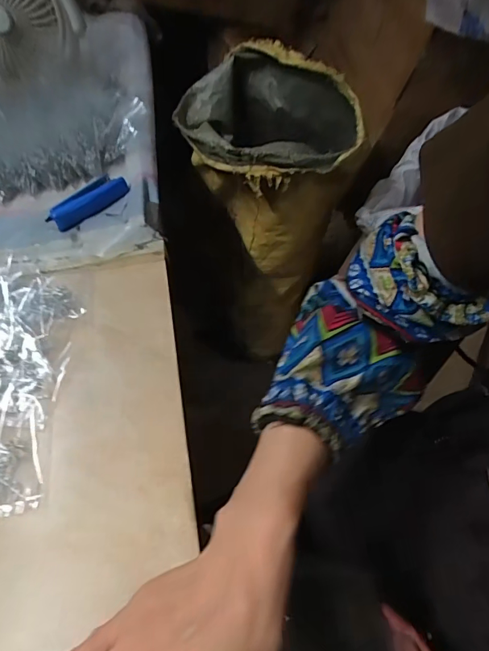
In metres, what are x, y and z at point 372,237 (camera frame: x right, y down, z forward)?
(0.097, -0.066, 0.336)

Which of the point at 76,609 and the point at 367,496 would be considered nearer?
the point at 76,609

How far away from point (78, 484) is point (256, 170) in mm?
540

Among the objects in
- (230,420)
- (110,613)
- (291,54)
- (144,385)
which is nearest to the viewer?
(110,613)

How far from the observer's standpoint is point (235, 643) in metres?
0.22

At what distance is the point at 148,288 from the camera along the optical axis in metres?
0.46

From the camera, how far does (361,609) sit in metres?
0.35

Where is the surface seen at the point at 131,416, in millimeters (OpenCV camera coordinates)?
(-92, 74, 362)

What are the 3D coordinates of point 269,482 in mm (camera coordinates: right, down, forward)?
(15, 93, 264)

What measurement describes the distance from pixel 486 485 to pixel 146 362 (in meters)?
0.31

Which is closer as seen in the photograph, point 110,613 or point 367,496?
point 110,613

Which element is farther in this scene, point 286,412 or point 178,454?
point 178,454

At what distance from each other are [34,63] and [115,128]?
173mm

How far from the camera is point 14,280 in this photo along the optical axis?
17.83 inches

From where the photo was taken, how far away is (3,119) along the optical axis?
0.58 m

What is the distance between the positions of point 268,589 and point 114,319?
28.2cm

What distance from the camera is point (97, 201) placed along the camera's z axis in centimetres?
53.2

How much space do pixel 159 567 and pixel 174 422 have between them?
104 millimetres

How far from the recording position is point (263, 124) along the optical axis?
2.874 ft

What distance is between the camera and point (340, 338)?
1.005 feet

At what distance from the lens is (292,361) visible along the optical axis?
0.31 meters

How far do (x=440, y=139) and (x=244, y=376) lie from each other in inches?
40.42

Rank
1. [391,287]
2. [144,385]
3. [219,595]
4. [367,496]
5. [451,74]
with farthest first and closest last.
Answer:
1. [451,74]
2. [367,496]
3. [144,385]
4. [391,287]
5. [219,595]
